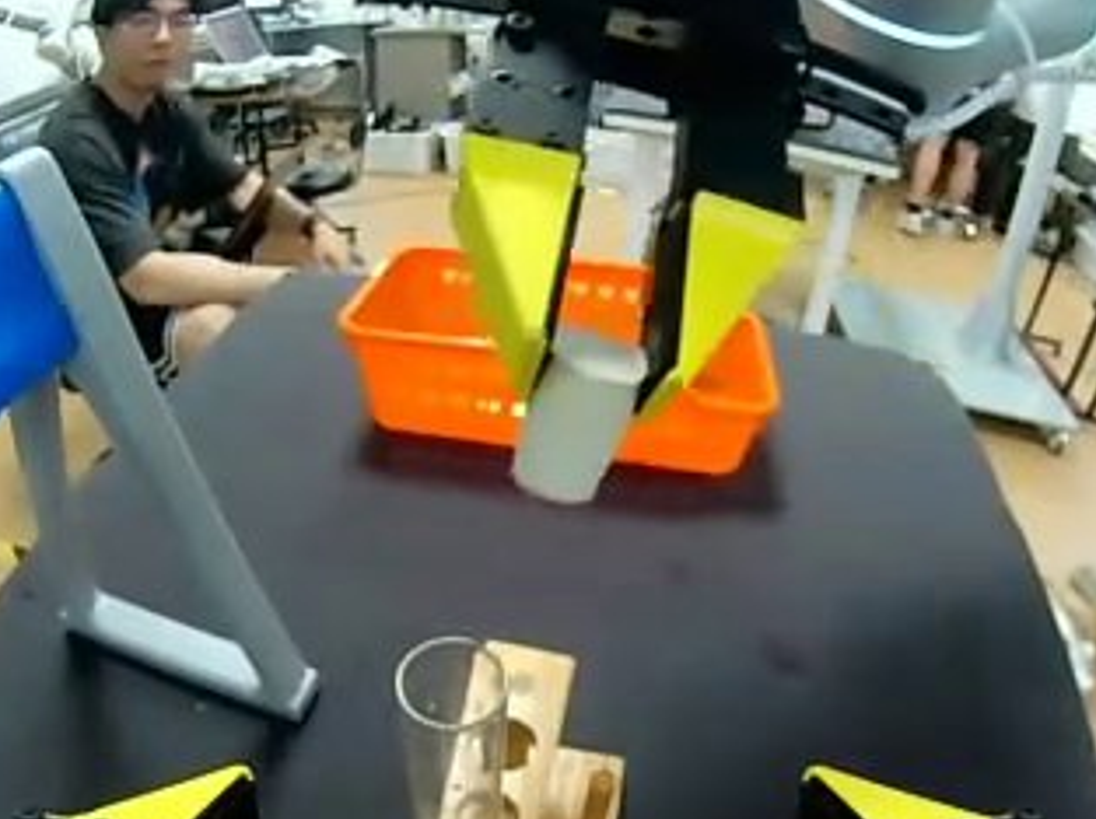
| the stopper tip-to-tip length | 29 mm |
| farther one between the stopper and the bench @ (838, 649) | the bench |
| the stopper real width | 16 mm |
